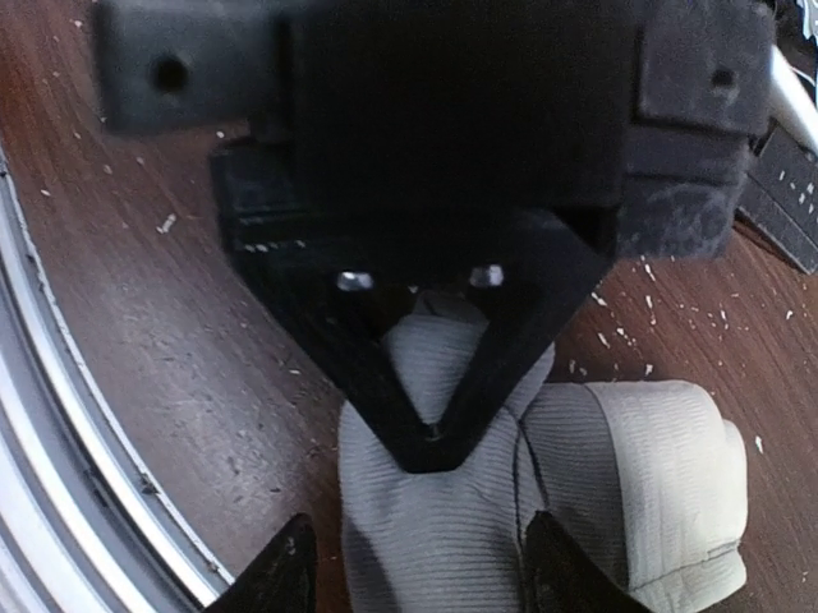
distance from fingertips to the grey cloth at pixel (435, 524)?
Answer:
0.009 meters
